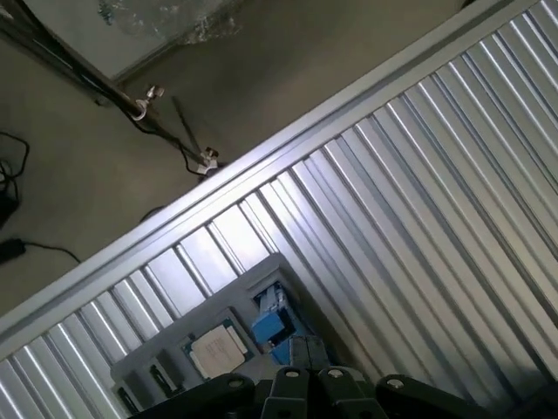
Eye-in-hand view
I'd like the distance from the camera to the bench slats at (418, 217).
351 mm

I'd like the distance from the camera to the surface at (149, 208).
1192 mm

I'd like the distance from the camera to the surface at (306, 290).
342 mm

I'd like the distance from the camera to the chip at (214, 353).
320 mm

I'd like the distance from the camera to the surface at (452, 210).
350 mm

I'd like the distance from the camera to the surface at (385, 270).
348 mm

